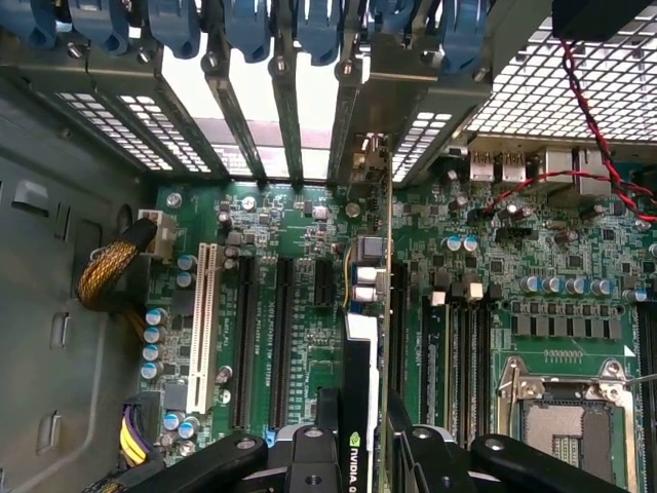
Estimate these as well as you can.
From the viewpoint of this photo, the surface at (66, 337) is 16 centimeters away.
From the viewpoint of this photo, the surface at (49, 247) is 15 centimeters away.
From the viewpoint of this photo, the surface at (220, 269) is 22 centimeters away.
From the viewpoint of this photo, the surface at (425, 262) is 23 centimeters away.
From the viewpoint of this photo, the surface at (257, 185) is 23 centimeters away.
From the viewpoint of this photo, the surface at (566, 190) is 22 centimeters away.
